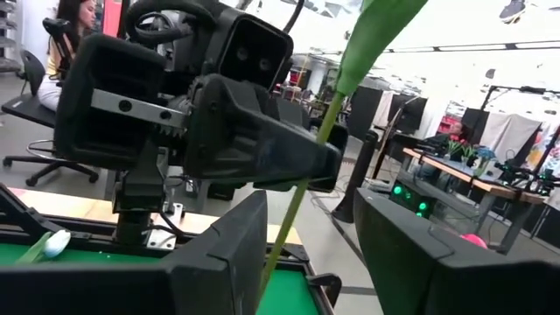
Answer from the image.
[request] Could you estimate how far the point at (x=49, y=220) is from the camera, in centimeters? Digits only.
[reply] 54.2
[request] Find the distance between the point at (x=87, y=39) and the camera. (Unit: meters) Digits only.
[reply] 0.129
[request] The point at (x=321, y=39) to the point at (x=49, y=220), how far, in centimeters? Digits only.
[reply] 559.3
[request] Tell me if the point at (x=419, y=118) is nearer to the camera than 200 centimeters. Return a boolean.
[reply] false
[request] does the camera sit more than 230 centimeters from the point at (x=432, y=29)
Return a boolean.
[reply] true
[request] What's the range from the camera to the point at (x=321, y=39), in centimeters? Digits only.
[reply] 546.8
